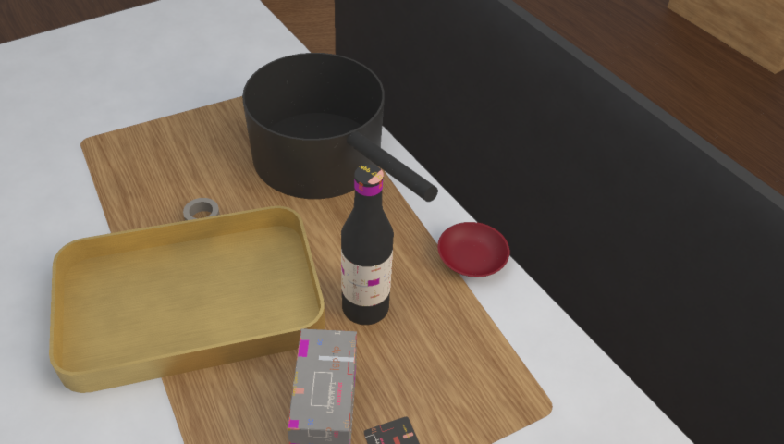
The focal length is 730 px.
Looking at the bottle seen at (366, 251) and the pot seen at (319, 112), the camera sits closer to the bottle.
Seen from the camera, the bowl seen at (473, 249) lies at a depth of 0.998 meters.
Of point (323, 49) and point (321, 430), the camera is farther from point (323, 49).
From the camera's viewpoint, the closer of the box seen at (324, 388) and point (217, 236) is the box seen at (324, 388).
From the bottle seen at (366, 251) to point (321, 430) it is 0.197 meters.
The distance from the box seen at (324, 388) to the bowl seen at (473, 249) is 0.327 meters.
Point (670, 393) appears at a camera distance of 1.185 meters.
